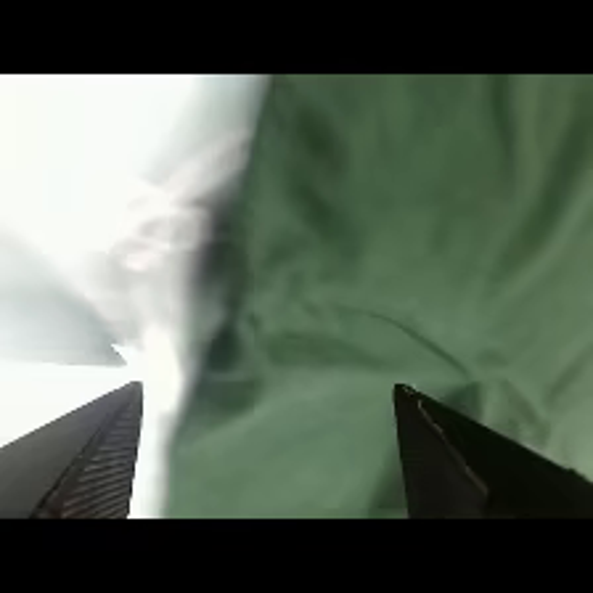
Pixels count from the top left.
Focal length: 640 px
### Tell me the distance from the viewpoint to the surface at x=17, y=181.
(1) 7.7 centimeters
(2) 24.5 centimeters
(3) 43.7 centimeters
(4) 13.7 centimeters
4

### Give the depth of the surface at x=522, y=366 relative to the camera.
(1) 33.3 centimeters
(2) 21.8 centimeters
1

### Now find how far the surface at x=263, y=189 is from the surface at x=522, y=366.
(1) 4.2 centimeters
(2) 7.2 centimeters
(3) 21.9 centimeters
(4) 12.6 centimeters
3

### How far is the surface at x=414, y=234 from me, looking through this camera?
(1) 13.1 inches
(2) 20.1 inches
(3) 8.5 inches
3

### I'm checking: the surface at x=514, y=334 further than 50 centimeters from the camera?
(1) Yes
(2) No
2

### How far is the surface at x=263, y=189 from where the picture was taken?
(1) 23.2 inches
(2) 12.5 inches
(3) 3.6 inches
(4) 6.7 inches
4

